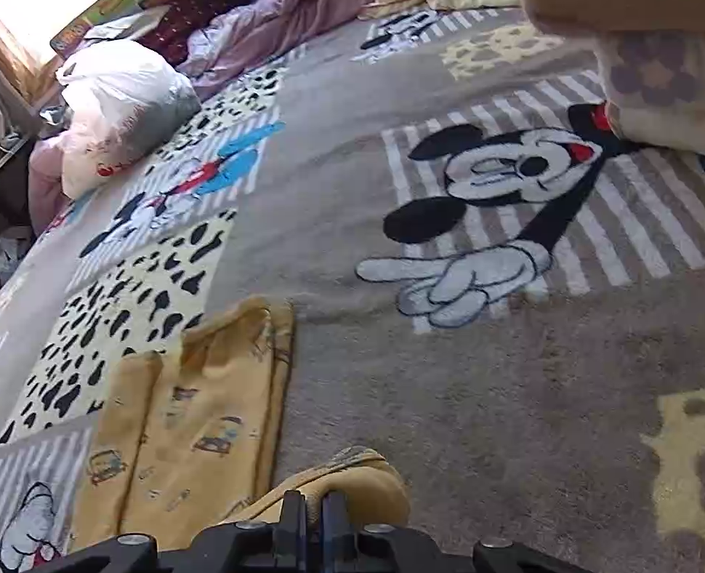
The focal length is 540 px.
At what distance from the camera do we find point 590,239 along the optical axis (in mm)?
301

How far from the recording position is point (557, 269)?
0.978 ft

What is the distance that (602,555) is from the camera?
0.570ft

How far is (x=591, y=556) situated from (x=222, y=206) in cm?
52.6

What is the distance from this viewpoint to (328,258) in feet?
1.361

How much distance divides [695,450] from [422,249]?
0.226 m

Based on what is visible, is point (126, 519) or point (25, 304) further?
point (25, 304)

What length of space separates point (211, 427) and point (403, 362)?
128 millimetres

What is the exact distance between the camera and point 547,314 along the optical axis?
27.8 cm

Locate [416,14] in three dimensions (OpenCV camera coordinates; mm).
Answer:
(119, -484, 871)

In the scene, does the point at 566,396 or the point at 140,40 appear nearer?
the point at 566,396

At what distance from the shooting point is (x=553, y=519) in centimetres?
19.5

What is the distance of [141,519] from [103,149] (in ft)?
3.150

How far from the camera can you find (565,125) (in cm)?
40.0

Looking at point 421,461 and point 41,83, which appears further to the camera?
point 41,83

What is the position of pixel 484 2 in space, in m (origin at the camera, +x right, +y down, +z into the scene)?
(0.203, -0.438, 0.730)

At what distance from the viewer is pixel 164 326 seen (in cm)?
45.9
